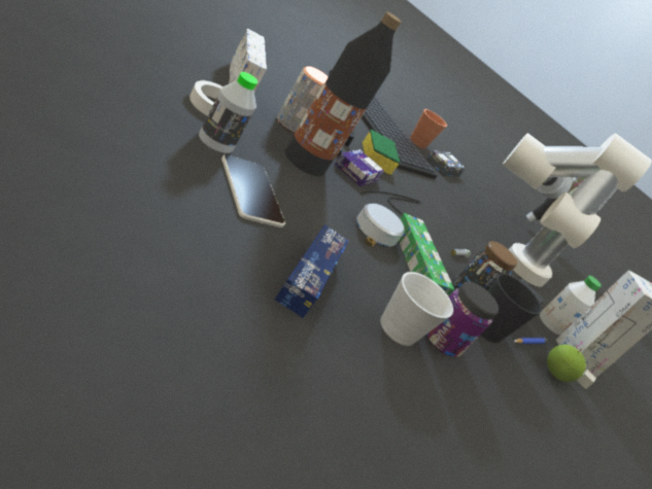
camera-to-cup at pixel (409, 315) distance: 82 centimetres.
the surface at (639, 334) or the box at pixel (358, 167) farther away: The box at pixel (358, 167).
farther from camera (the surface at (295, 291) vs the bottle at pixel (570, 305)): The bottle at pixel (570, 305).
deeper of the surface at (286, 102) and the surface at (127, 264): The surface at (286, 102).
